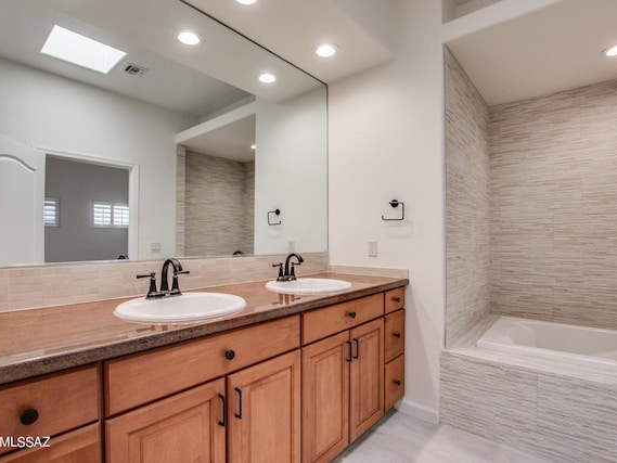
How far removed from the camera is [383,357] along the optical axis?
6.32 feet

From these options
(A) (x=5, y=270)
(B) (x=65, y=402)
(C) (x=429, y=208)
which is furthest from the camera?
(C) (x=429, y=208)

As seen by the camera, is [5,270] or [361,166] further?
[361,166]

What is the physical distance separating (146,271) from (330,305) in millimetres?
856

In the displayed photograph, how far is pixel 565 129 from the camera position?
269 cm

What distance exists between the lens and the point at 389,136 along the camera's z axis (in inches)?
88.9

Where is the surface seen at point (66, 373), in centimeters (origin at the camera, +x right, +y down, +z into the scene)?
(-55, 33, 75)

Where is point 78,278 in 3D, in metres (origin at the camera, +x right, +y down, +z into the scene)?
(-0.91, 0.18, 1.30)

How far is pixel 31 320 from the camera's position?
103 cm

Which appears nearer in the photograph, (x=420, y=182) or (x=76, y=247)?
(x=76, y=247)

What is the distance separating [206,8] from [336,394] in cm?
203

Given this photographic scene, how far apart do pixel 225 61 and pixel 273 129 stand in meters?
0.52

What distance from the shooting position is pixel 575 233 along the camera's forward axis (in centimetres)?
264

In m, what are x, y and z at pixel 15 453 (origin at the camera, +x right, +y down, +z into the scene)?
(-0.61, 0.46, 0.67)

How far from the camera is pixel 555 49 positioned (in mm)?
2099

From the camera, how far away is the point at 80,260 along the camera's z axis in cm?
131

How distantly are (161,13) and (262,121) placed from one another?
79 centimetres

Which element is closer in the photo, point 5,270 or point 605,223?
point 5,270

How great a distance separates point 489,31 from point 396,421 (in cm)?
239

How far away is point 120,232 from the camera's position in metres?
1.42

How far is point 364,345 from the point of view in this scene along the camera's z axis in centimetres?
177

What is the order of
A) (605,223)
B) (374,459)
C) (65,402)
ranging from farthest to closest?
(605,223) > (374,459) > (65,402)

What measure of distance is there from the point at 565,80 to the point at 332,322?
2587 mm
